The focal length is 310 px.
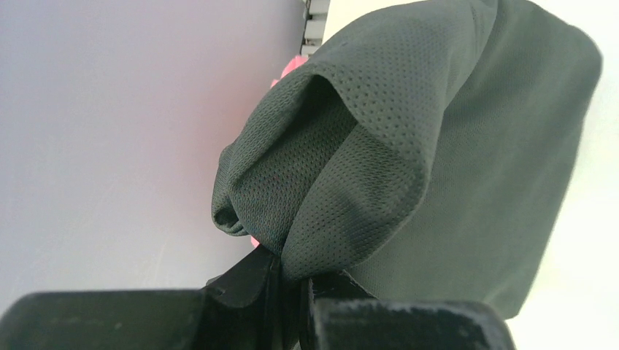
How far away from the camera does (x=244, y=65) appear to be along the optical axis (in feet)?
1.142

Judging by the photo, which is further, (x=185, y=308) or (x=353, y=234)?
(x=353, y=234)

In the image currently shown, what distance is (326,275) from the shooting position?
86mm

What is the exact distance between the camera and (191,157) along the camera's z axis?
325 millimetres

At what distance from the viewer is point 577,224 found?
0.770ft

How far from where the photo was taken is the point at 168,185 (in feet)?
1.022

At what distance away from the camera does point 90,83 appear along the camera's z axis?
23.4cm

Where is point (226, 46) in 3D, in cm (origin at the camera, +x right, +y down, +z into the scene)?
(-9.1, -13.7, 32.4)

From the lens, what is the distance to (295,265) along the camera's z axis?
0.091m

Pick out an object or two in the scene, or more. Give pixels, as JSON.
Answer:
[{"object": "dark grey t-shirt", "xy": [452, 161]}]

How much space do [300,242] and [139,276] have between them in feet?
0.950

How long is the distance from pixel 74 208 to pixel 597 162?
1.317ft

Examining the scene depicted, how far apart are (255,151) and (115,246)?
0.257m

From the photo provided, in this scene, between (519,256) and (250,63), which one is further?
(250,63)

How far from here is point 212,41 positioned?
1.015 feet

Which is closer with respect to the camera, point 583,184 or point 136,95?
point 583,184

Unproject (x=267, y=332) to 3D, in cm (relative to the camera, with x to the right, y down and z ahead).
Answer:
(-1.0, 3.2, 6.4)

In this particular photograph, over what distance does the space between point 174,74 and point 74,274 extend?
0.193 m
